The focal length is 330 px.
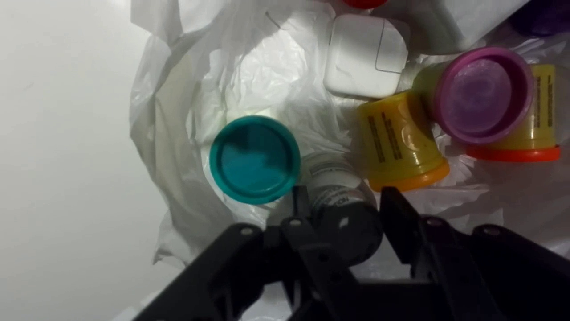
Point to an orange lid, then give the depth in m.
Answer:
(416, 181), 0.190 m

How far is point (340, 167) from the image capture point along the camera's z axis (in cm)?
19.1

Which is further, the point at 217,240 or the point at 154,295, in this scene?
the point at 154,295

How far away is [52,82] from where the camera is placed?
0.222m

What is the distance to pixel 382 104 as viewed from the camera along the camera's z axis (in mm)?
195

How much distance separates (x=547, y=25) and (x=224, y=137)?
0.677ft

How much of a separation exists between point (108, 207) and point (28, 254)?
0.083m

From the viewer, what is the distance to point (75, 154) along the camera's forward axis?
239 millimetres

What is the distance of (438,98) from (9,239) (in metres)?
0.328

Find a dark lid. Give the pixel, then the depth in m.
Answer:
(349, 235), 0.156 m

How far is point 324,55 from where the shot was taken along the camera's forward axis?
20.4 cm

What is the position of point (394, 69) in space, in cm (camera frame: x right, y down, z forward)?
(6.3, -5.5, 19.2)

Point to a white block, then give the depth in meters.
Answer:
(364, 55), 0.189 meters

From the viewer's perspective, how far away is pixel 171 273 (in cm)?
27.2

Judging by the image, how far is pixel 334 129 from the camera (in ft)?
0.735

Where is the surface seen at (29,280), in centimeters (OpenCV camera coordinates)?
(-21.5, 9.8, 27.3)

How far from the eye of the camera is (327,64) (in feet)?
0.645

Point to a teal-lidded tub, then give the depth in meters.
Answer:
(254, 159), 0.185 meters

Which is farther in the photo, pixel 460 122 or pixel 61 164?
pixel 61 164

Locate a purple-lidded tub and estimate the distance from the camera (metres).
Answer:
(486,95), 0.177 metres

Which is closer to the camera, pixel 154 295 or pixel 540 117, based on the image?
pixel 540 117

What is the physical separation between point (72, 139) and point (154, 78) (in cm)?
11.9
